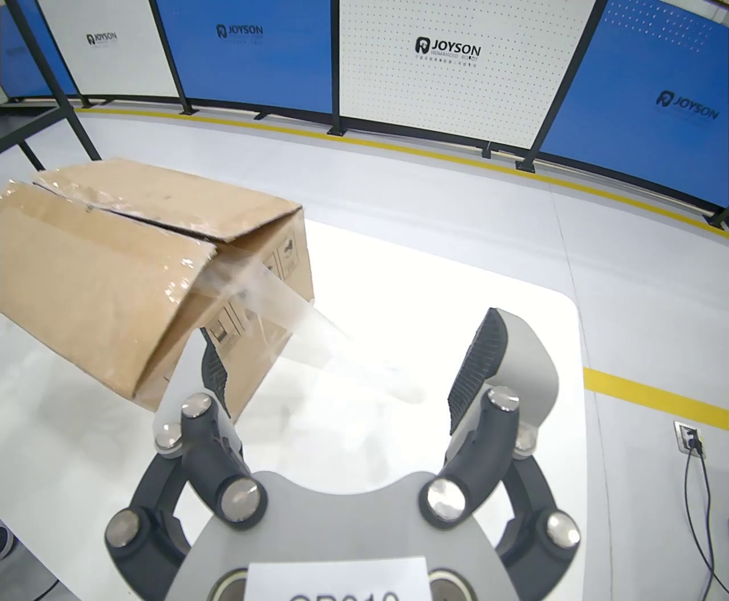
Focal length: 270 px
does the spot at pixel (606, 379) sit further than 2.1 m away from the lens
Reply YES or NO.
NO
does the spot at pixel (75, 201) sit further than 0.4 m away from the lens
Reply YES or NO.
NO
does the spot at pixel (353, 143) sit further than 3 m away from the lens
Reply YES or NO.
NO
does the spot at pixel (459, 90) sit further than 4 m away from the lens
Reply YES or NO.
NO
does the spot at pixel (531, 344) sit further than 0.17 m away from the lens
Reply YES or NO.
NO
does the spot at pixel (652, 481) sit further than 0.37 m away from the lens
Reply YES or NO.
YES
